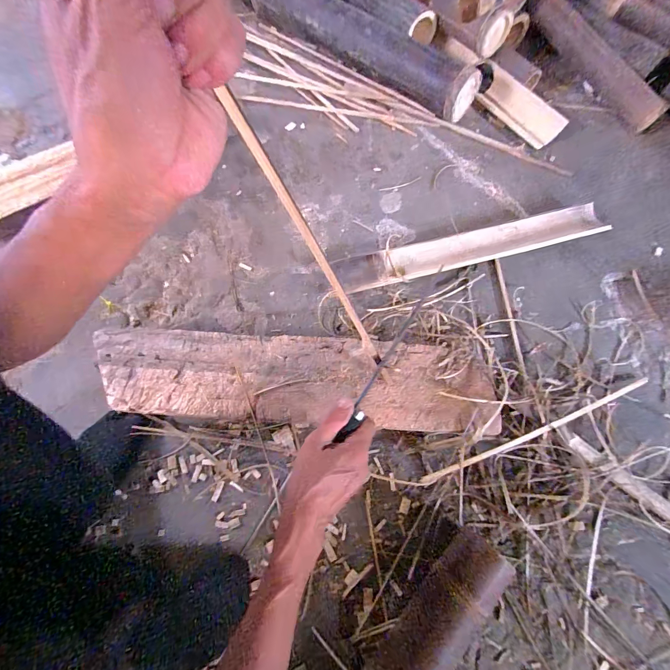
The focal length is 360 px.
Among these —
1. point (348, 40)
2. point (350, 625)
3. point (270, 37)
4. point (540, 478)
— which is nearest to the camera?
point (350, 625)

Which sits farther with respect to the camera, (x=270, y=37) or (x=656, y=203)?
(x=270, y=37)

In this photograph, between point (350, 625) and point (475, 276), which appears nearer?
point (350, 625)

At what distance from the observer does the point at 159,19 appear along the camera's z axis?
147 millimetres

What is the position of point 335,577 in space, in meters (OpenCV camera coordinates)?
(0.000, 0.303, 0.444)

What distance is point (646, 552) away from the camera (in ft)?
1.466

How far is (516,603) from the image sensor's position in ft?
1.430

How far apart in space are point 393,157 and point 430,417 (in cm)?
49.0

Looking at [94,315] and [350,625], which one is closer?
[350,625]

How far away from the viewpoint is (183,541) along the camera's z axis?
46.6 centimetres

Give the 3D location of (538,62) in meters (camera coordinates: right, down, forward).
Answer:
(0.398, -0.533, 0.697)

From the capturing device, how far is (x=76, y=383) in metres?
0.536

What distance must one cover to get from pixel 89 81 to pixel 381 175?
58.6 centimetres

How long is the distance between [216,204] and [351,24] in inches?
17.64

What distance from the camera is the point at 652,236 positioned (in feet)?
1.987

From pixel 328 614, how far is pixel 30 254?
474 millimetres

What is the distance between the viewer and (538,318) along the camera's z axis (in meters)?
0.558

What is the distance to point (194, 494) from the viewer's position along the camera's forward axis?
0.486 meters

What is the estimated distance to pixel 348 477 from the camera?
0.359 m

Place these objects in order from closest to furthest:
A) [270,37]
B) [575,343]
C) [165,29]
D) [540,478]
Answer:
[165,29] → [540,478] → [575,343] → [270,37]

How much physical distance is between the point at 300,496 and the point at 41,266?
27.0 cm

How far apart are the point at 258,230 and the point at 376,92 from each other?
1.235 ft

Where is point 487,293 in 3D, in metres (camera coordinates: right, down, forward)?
(0.245, -0.067, 0.572)
